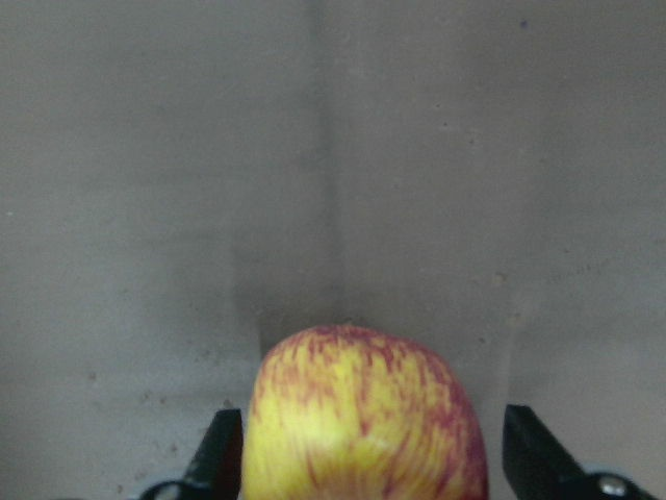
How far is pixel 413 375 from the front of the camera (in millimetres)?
112

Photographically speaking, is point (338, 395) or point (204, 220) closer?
point (338, 395)

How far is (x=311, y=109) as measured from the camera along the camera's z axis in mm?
146

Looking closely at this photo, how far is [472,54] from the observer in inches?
5.61

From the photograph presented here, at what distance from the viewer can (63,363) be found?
0.158 m

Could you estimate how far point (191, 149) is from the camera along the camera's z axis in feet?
0.486

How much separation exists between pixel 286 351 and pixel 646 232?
0.379 ft

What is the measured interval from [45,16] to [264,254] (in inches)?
3.82

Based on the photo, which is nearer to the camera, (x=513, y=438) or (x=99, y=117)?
(x=513, y=438)

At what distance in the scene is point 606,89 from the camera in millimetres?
143

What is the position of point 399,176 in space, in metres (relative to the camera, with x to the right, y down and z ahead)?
(0.020, -0.023, 0.148)

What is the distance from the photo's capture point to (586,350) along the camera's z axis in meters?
0.154

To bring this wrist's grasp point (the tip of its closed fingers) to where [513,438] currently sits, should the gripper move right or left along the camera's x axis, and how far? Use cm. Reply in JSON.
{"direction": "right", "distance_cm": 3.5}

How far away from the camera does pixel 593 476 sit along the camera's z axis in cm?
10.6

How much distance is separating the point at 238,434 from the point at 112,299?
0.202ft

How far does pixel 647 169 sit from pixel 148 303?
0.160 m

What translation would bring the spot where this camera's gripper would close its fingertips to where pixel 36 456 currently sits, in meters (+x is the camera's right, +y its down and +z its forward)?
(-0.113, 0.011, 0.001)

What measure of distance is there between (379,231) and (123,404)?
10.1 cm

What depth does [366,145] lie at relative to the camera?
14.7 centimetres

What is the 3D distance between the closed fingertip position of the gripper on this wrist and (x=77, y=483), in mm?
101

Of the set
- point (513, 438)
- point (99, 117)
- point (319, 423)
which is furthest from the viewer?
point (99, 117)

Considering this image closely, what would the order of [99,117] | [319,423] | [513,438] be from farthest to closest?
[99,117] → [513,438] → [319,423]

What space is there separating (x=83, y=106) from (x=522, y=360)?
0.519ft

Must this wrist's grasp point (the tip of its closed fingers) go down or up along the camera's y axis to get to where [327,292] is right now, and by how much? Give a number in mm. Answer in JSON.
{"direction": "up", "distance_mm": 45}

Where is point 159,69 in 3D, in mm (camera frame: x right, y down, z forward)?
(-53, -55, 145)

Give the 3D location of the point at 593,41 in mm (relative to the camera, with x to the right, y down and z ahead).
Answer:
(76, -62, 141)

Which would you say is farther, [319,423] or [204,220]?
[204,220]
